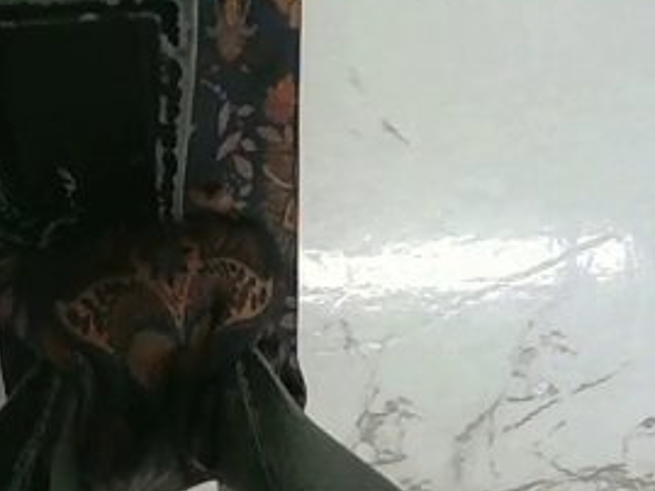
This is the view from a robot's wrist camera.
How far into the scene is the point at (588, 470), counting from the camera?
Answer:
Approximately 19.4cm
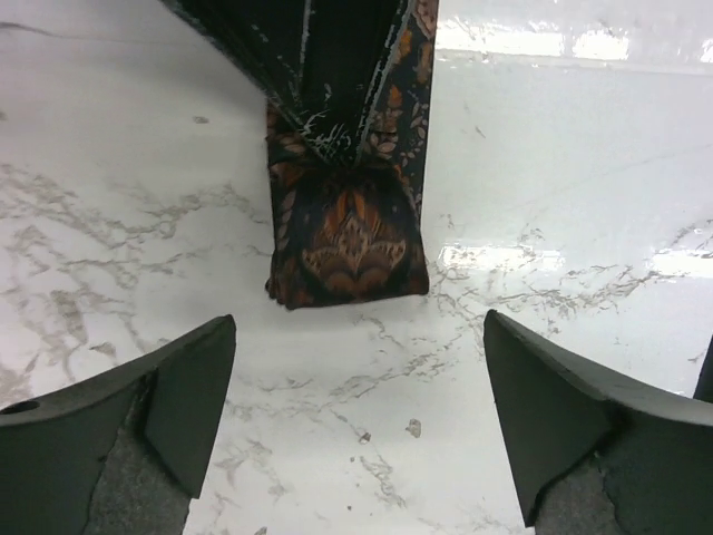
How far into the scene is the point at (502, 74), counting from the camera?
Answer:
Approximately 17.1cm
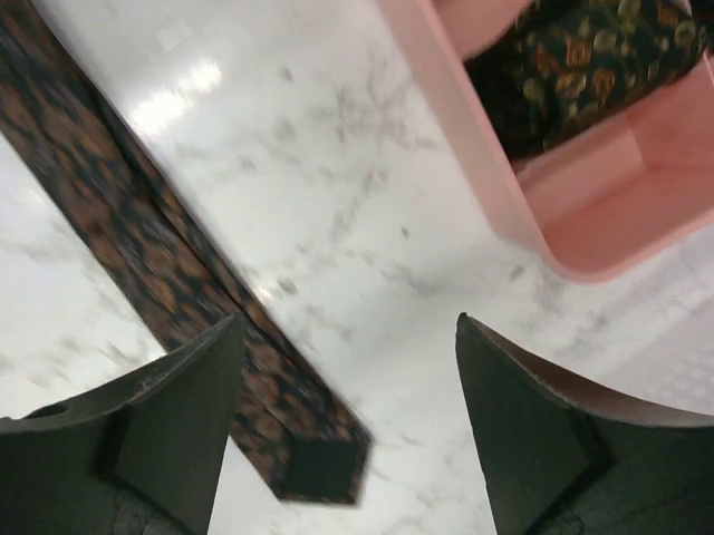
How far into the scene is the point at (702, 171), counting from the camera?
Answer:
Approximately 23.4cm
